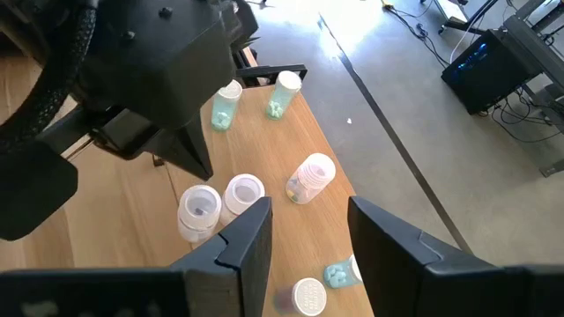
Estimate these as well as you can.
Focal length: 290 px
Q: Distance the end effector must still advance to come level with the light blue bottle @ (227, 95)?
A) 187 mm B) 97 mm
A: A
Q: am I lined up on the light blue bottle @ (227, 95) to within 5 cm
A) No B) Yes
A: A
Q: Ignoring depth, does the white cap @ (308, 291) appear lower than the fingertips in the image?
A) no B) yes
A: B
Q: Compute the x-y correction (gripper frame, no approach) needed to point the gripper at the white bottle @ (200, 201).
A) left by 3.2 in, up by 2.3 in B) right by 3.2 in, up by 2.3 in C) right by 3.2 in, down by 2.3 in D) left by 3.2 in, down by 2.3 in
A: D
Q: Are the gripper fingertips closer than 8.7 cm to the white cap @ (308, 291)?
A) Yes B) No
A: B
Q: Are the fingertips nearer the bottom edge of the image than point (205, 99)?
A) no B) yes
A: B
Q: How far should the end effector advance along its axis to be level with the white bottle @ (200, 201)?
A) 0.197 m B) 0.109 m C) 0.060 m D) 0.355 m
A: B
